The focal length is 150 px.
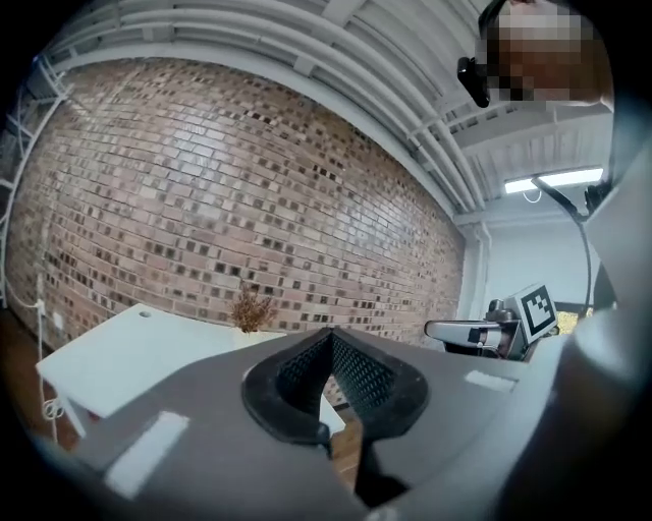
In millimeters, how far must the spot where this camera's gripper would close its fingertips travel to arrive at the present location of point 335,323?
946

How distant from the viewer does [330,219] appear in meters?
0.943

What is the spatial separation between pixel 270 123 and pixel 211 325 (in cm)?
117.7

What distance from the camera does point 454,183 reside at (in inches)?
59.86

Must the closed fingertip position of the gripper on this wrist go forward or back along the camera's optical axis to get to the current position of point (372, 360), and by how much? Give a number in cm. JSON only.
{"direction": "back", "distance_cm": 4.8}

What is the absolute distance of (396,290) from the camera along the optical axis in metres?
1.281

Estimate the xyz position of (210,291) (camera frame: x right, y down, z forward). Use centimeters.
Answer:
(-56.3, 16.1, 62.7)

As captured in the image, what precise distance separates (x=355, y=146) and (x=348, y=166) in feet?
0.745

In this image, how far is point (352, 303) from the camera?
104.1cm

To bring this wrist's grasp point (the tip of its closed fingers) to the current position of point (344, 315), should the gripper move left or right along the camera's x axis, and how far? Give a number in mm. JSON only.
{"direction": "right", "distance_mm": 111}

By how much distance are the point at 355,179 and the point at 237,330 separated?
115.1 cm

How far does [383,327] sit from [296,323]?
786 millimetres

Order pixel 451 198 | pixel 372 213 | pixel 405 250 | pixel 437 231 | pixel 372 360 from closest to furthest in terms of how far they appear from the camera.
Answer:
pixel 372 360
pixel 372 213
pixel 405 250
pixel 437 231
pixel 451 198

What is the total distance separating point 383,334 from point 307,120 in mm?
1778

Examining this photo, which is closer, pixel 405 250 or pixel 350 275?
pixel 350 275

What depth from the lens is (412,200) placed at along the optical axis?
141.3cm

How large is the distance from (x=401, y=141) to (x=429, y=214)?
0.897 metres

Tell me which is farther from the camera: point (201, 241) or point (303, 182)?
point (303, 182)

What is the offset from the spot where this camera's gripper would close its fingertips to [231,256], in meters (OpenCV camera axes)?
(-0.473, -0.059, 0.568)

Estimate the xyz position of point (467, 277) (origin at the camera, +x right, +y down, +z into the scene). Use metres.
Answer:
(2.687, 0.371, 2.351)

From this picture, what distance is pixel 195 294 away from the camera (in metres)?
0.589

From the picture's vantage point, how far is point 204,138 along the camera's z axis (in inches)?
22.03

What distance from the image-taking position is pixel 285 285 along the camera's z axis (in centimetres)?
81.4

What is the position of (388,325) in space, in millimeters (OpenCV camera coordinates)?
(542, 597, 1248)

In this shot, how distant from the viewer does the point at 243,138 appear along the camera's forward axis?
66.7 centimetres

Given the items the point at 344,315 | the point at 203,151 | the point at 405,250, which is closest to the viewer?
the point at 203,151

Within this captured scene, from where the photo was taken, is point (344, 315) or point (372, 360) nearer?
point (372, 360)
